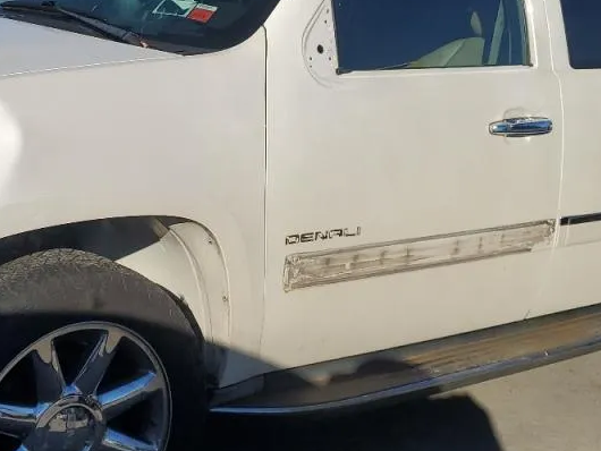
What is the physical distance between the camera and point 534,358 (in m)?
4.08

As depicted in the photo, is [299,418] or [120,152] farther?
[299,418]

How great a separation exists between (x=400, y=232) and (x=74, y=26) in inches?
47.1

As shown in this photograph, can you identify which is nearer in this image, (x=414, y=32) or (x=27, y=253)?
(x=27, y=253)

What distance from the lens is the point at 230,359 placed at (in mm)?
3401

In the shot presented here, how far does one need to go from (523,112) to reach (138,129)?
1510 millimetres

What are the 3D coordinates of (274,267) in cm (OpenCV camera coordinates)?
(-8, 12, 332)

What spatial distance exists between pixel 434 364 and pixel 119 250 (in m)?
1.16

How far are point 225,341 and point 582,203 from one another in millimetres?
1561

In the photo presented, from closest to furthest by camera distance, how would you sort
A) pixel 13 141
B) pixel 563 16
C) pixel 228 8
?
pixel 13 141 < pixel 228 8 < pixel 563 16

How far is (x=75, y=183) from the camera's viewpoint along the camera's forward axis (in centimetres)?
283

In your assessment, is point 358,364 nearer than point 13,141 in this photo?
No

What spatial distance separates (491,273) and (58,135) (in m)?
1.76

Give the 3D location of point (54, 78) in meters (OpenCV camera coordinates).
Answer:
(-0.63, -0.38, 2.87)

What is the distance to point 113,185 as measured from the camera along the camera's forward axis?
2.91 m

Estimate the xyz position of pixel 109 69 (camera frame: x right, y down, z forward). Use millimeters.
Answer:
(-508, -415, 2977)

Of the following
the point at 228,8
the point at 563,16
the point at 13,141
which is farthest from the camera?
the point at 563,16

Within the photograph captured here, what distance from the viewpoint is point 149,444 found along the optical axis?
126 inches

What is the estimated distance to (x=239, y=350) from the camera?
11.1 feet

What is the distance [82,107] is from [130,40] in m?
0.46

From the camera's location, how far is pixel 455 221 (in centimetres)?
375

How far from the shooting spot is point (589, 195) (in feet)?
13.8

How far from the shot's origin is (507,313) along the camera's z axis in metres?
4.16
